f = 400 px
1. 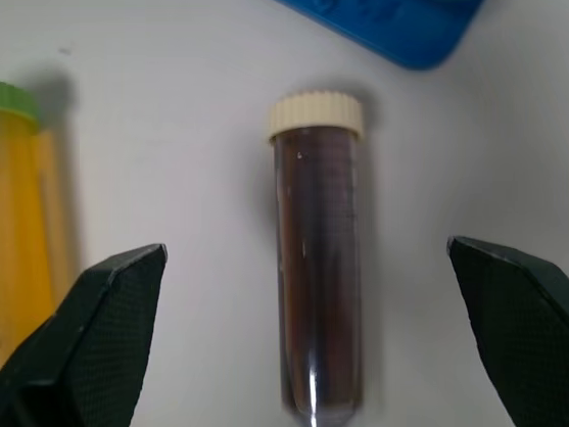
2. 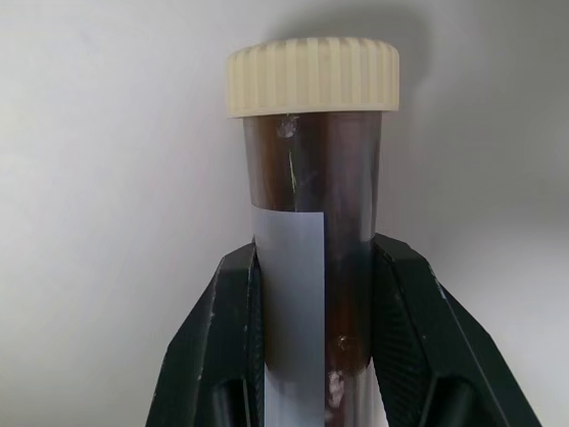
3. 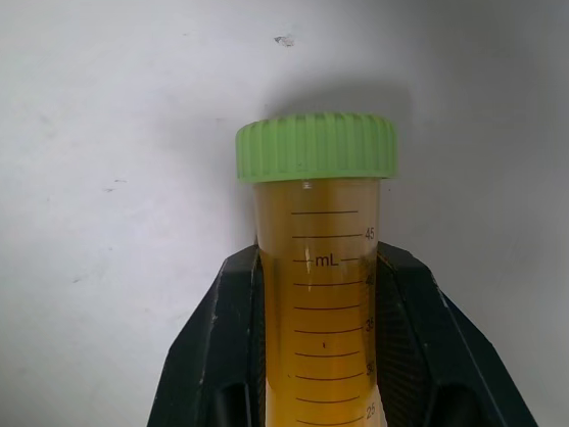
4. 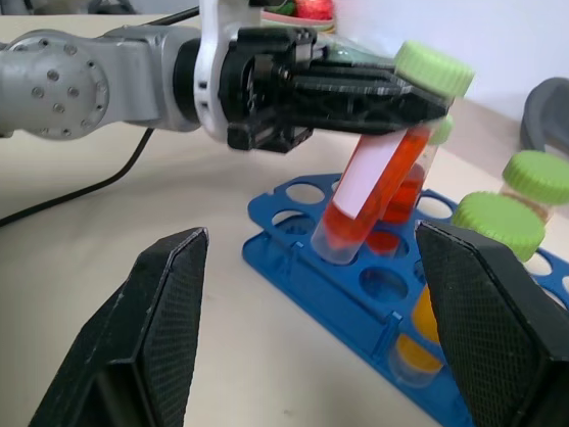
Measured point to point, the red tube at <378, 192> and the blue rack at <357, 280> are 5 centimetres apart.
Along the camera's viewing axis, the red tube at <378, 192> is 21 centimetres out.
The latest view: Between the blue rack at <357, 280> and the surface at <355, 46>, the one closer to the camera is the blue rack at <357, 280>.
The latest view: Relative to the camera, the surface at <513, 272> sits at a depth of 7 centimetres.
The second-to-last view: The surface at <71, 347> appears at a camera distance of 10 centimetres.
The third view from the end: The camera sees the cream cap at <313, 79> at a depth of 7 centimetres.
